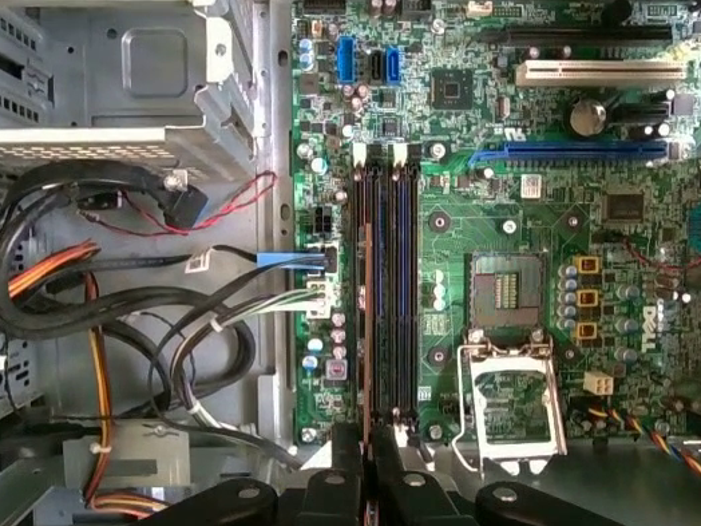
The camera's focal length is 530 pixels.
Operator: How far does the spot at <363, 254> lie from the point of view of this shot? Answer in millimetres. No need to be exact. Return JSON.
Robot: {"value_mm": 285}
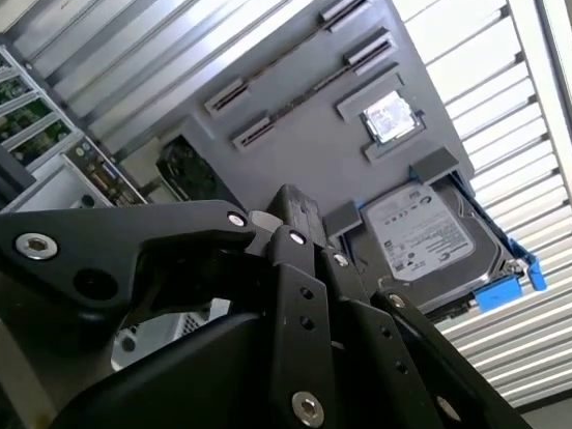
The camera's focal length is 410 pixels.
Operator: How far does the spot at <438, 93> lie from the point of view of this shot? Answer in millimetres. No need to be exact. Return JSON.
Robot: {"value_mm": 347}
